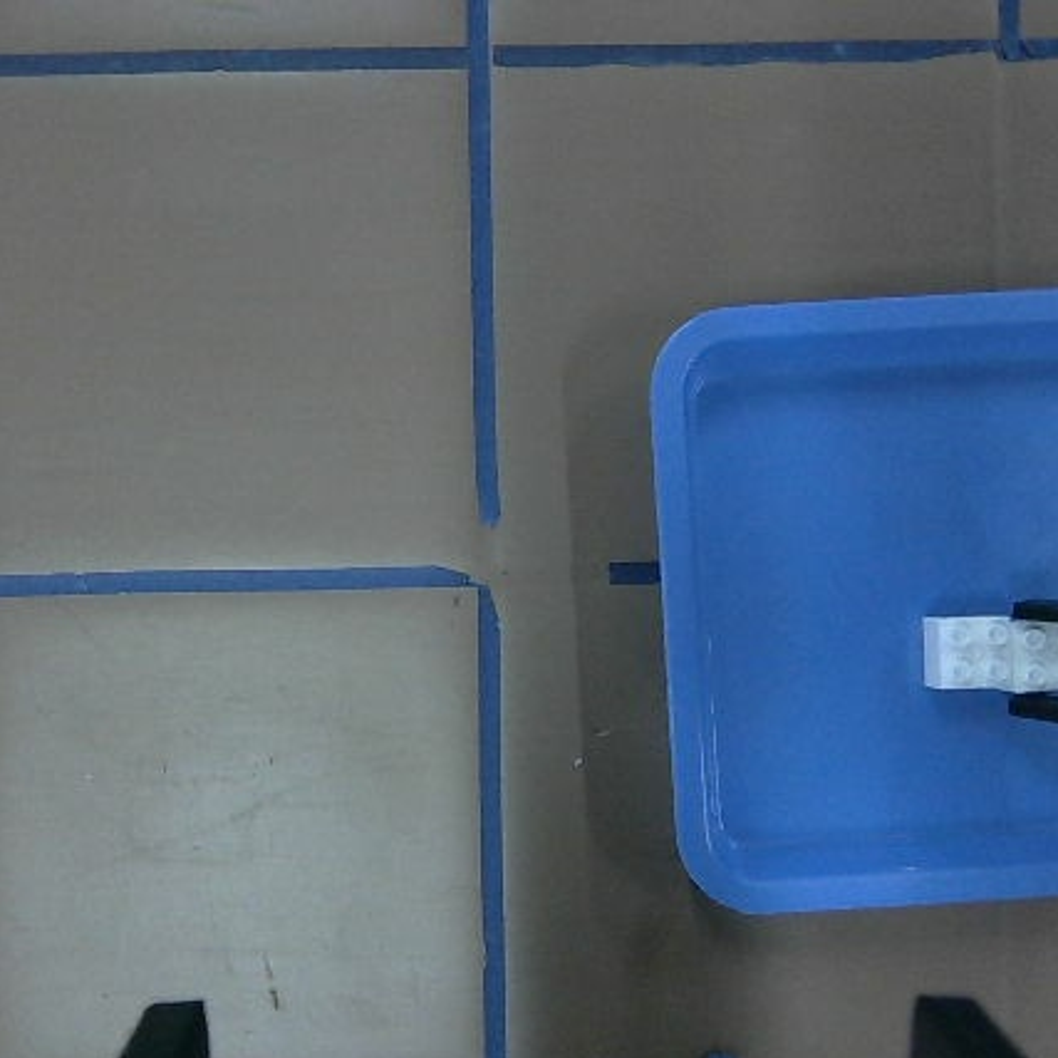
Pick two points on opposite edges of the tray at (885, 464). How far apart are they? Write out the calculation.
True size ≈ 26.5 cm
Edge pixels: (954, 295), (987, 899)
Apparent size = √((987 − 954)² + (899 − 295)²) = 605 px
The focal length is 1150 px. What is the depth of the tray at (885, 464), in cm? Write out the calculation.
Depth = focal length × true size / apparent size = 1150 × 26.5 / 605 = 50.4 cm
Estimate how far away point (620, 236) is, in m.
0.53
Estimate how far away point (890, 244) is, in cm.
53.4
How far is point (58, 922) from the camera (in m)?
0.53
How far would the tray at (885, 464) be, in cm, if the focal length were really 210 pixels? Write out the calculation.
Depth = focal length × true size / apparent size = 210 × 26.5 / 605 = 9.2 cm
